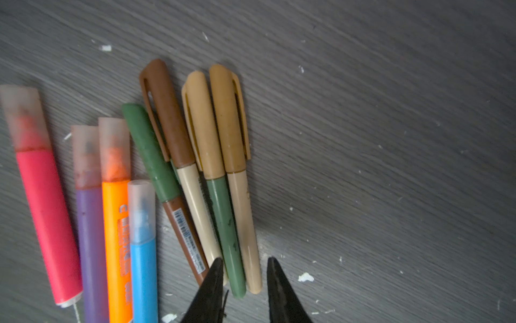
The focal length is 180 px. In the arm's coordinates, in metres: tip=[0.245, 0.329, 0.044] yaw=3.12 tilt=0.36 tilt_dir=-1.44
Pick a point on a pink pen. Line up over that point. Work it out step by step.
Pink pen: pixel (54, 250)
Spot straight below the gripper: (247, 242)
Error right in the image ≈ -0.123 m
Error up in the image ≈ -0.004 m
Image right, in the arm's axes = (cos(yaw), sin(yaw)) = (cos(3.12), sin(3.12)) = (-1.000, 0.022)
Image up, in the arm's axes = (-sin(yaw), cos(yaw)) = (-0.022, -1.000)
Move = error right × image right + error up × image up = -0.123 × (-1.000, 0.022) + (-0.004) × (-0.022, -1.000) = (0.123, 0.001) m
Target = tip + move = (0.245, 0.329) + (0.123, 0.001) = (0.368, 0.330) m
Distance to move = √(0.123² + 0.001²) = 0.123 m
Lined up to begin with (within 0.02 m)? 0.123 ≥ 0.02, so no
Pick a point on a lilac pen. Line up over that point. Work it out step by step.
Lilac pen: pixel (85, 133)
Spot straight below the gripper: (247, 242)
Error right in the image ≈ -0.092 m
Error up in the image ≈ 0.065 m
Image right, in the arm's axes = (cos(yaw), sin(yaw)) = (cos(3.12), sin(3.12)) = (-1.000, 0.022)
Image up, in the arm's axes = (-sin(yaw), cos(yaw)) = (-0.022, -1.000)
Move = error right × image right + error up × image up = -0.092 × (-1.000, 0.022) + 0.065 × (-0.022, -1.000) = (0.091, -0.067) m
Target = tip + move = (0.245, 0.329) + (0.091, -0.067) = (0.336, 0.262) m
Distance to move = √(0.091² + (-0.067)²) = 0.113 m
Lined up to begin with (within 0.02 m)? 0.113 ≥ 0.02, so no
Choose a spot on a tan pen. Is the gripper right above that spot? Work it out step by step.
Tan pen: pixel (226, 92)
Spot straight below the gripper: (247, 242)
Error right in the image ≈ -0.011 m
Error up in the image ≈ 0.087 m
Image right, in the arm's axes = (cos(yaw), sin(yaw)) = (cos(3.12), sin(3.12)) = (-1.000, 0.022)
Image up, in the arm's axes = (-sin(yaw), cos(yaw)) = (-0.022, -1.000)
Move = error right × image right + error up × image up = -0.011 × (-1.000, 0.022) + 0.087 × (-0.022, -1.000) = (0.009, -0.087) m
Target = tip + move = (0.245, 0.329) + (0.009, -0.087) = (0.254, 0.242) m
Distance to move = √(0.009² + (-0.087)²) = 0.087 m
Lined up (within 0.02 m)? 0.087 ≥ 0.02, so no
